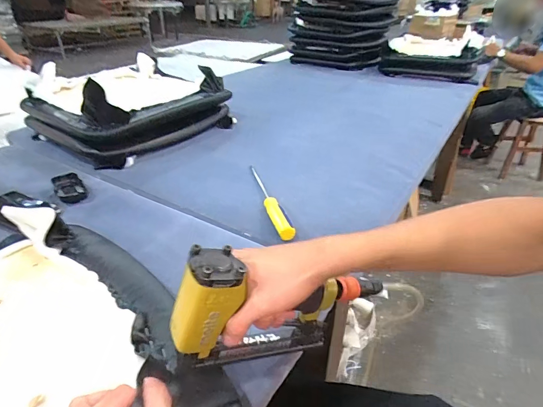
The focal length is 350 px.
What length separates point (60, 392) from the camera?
1.132 feet

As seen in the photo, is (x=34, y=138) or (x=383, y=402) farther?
(x=34, y=138)

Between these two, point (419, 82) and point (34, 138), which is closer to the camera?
point (34, 138)

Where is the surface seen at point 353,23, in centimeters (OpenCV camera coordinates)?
(41.2, -90.3, 177.9)

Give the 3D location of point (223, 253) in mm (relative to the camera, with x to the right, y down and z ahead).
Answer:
(-44, 46, 321)

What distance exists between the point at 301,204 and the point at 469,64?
1427mm

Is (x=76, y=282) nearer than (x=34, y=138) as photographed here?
Yes

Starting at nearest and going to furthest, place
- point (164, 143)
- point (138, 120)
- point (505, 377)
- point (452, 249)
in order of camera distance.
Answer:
point (452, 249) < point (138, 120) < point (164, 143) < point (505, 377)

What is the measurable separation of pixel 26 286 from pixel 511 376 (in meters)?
1.53

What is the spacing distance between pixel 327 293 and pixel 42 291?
36.3 centimetres

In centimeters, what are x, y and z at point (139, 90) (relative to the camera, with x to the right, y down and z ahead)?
(-45.5, -39.0, 122.6)

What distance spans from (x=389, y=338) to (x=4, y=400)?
133.7 cm

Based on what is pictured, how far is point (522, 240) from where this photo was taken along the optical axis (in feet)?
1.05

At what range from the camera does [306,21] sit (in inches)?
75.28

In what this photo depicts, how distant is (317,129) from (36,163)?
30.92 inches

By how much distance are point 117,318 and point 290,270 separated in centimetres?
22.1

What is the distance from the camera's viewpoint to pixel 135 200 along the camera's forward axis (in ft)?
2.48

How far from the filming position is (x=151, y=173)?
825 mm

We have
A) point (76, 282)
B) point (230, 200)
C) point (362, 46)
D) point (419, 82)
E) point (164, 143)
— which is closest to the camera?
point (76, 282)

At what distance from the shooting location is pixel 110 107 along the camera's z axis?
780 mm

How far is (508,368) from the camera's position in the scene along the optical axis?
4.277 ft

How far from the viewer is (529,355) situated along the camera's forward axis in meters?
1.33

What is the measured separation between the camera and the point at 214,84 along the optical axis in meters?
1.09
